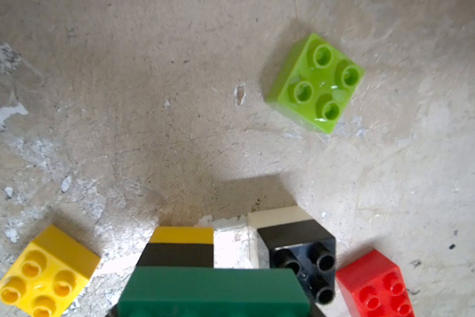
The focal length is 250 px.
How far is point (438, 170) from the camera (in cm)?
15.7
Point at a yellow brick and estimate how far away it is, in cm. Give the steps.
Pixel: (48, 275)
Opposite edges: (20, 255), (74, 298)
Span in the image = √((74 - 20)² + (298 - 255)²) = 69 px
True span ≈ 3.1 cm
Depth = focal length · true span / span in the image = 250 · 3.1 / 69 = 11.2 cm
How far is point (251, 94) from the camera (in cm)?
13.1
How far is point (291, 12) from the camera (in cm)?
12.5
